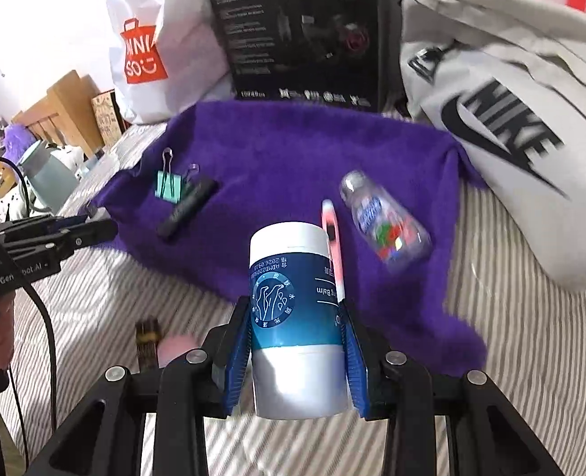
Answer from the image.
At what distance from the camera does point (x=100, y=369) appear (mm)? Looks like 183 millimetres.
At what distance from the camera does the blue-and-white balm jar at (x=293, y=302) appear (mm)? Looks like 93 millimetres.
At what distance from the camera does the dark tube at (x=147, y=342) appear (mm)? Looks like 185 millimetres.
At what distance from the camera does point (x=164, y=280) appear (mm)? Looks like 227 millimetres.
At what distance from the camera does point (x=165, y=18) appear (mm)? Looks like 231 millimetres.
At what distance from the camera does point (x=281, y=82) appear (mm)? Looks like 327 millimetres.
